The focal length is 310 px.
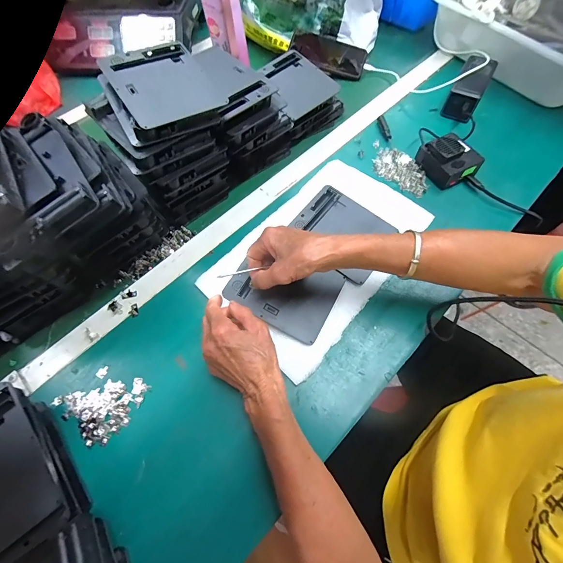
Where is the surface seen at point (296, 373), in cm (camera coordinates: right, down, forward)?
(1.8, 11.1, 36.9)

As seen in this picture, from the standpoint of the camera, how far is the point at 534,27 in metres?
0.536

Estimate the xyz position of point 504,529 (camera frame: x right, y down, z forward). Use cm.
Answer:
(17.0, 18.9, 23.2)

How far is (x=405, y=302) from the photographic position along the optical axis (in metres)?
0.445

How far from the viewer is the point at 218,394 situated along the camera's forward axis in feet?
1.240

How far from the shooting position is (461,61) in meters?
0.645

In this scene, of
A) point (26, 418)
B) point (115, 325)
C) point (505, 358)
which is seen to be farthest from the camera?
point (505, 358)

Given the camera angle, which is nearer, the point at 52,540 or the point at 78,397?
the point at 52,540

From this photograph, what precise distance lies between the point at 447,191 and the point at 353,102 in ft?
1.083

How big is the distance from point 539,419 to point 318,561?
8.70 inches

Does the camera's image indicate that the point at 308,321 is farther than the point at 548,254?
Yes

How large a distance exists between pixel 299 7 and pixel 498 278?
66.9 cm

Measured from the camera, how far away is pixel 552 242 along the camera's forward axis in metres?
0.299

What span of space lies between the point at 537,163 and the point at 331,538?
627 mm

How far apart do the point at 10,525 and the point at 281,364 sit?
11.48 inches

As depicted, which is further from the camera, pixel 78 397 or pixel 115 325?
pixel 115 325

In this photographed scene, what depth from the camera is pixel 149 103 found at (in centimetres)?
36.2

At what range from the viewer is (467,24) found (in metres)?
0.581

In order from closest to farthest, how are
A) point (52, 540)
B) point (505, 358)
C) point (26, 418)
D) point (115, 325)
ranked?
point (52, 540) < point (26, 418) < point (115, 325) < point (505, 358)

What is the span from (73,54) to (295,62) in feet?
1.682

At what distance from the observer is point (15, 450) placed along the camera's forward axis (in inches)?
11.42

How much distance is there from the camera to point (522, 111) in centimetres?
58.6

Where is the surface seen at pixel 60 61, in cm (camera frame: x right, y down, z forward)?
(-49.3, -49.0, 68.1)
